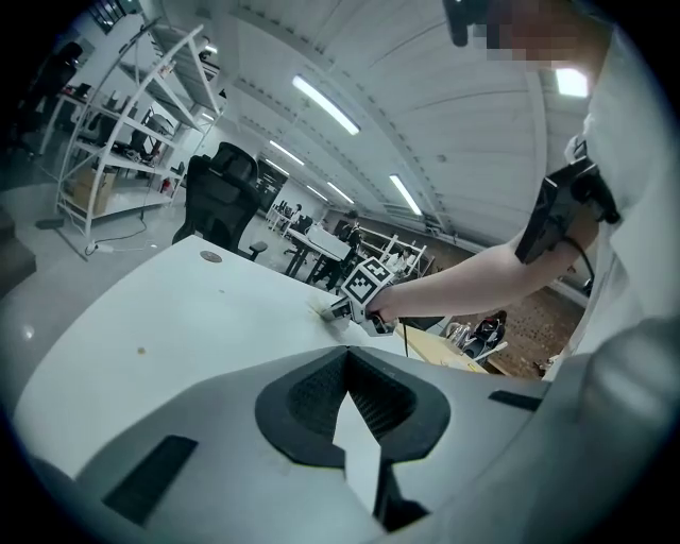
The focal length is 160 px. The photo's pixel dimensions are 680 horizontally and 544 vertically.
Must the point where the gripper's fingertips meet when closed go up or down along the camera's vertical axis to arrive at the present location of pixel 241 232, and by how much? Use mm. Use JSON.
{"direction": "up", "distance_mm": 265}

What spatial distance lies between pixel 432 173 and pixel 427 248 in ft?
6.899

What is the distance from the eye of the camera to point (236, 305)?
26.1cm

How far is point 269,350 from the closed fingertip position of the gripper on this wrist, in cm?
18.1

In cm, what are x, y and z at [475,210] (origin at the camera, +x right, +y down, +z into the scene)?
(247.4, -112.2, 243.7)

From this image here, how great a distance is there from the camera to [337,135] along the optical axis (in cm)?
282.4

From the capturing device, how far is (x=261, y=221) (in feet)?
17.430

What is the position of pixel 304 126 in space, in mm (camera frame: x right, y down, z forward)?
(-910, -3270, 2884)

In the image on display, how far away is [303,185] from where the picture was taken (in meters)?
5.140

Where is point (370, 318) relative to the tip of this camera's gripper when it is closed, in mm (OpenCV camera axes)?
(47, 49, 220)

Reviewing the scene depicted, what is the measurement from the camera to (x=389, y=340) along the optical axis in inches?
21.39

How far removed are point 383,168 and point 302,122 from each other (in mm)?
2138

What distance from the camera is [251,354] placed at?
19.4cm

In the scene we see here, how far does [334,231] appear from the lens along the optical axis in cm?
497.7

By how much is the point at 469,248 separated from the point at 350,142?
353.3 centimetres

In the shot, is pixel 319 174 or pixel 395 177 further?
pixel 319 174

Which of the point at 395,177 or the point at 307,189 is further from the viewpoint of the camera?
the point at 307,189

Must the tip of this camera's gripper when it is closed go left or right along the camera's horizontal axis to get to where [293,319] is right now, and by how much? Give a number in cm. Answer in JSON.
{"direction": "left", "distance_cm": 12.1}

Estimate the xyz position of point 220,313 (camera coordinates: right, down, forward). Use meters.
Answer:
(-0.200, 0.071, 0.217)

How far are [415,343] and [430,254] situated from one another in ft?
12.543

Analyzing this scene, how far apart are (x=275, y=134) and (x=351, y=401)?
19.884 feet

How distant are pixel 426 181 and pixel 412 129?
1120 millimetres

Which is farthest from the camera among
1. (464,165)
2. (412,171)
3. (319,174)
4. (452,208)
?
(319,174)

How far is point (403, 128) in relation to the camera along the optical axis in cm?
181.5

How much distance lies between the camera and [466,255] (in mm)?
3274

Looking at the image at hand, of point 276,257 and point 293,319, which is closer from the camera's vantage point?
point 293,319

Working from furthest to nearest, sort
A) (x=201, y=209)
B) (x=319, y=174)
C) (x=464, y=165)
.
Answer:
(x=319, y=174)
(x=464, y=165)
(x=201, y=209)
